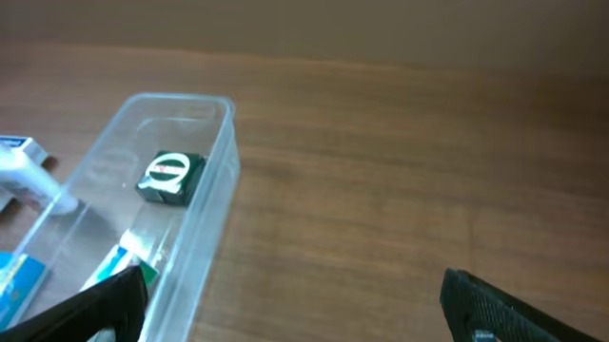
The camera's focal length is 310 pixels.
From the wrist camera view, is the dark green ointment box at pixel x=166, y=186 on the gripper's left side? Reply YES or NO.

YES

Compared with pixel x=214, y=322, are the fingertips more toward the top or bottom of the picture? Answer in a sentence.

The fingertips are closer to the top edge than pixel x=214, y=322.

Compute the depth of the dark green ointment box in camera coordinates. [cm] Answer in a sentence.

The distance from the camera to the dark green ointment box is 36.2 cm.

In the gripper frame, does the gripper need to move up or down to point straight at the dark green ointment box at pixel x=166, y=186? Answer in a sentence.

To aim directly at the dark green ointment box at pixel x=166, y=186, the end effector must shift, in its own frame, down.

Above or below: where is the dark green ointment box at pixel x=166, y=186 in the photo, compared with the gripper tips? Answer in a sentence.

The dark green ointment box at pixel x=166, y=186 appears above the gripper tips in the photo.

